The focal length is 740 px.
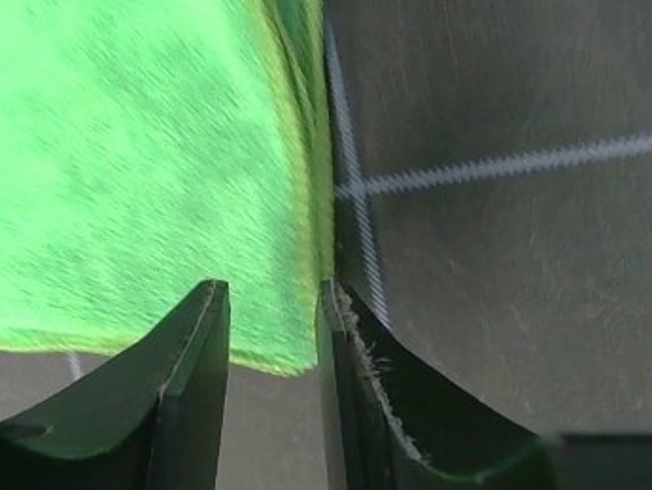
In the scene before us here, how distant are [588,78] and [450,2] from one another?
0.115 ft

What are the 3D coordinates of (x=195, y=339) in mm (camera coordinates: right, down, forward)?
(-19, 14, 107)

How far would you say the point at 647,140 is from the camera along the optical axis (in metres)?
0.163

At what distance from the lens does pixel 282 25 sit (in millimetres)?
166

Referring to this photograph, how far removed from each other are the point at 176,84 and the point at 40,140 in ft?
0.150

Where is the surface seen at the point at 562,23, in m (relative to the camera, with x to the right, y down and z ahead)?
(0.052, -0.048, 0.162)

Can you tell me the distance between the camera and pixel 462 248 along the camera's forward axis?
18.3 centimetres

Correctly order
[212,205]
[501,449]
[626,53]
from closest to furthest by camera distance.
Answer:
[501,449]
[626,53]
[212,205]

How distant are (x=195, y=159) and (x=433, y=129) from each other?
0.060 metres

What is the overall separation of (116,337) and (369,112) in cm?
9.6

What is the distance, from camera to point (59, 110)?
0.633 ft

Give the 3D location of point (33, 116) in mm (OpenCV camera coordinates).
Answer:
(-80, -35, 196)

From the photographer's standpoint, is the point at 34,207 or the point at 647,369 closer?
the point at 647,369

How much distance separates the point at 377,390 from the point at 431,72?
0.104 meters

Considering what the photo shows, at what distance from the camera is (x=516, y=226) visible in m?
0.177

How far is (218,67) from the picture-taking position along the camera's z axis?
0.176 metres

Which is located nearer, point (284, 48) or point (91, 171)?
point (284, 48)

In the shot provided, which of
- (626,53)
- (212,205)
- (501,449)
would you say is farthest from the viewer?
(212,205)

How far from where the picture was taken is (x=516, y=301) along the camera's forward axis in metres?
0.182

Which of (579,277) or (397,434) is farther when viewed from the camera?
(579,277)

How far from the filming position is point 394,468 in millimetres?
67

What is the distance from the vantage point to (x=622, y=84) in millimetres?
162
